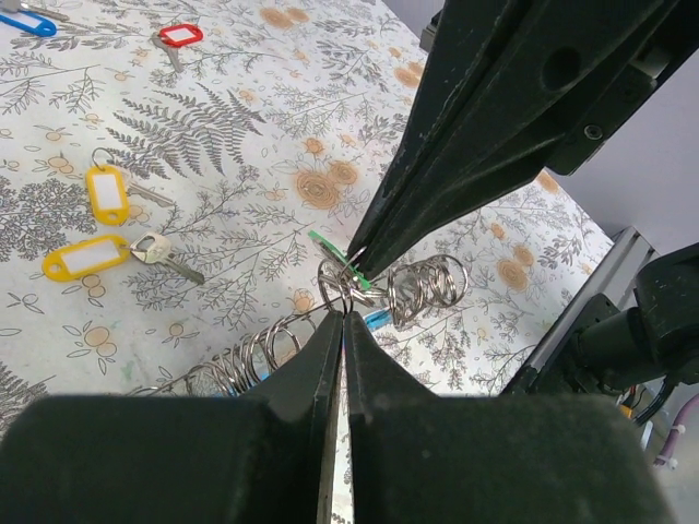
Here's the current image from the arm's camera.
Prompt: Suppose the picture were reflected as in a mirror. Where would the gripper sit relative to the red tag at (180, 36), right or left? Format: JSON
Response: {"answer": "left"}

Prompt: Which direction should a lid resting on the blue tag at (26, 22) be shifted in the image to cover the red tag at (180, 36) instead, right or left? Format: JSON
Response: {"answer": "right"}

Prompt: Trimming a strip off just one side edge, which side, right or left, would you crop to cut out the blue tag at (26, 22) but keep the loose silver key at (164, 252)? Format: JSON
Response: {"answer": "left"}

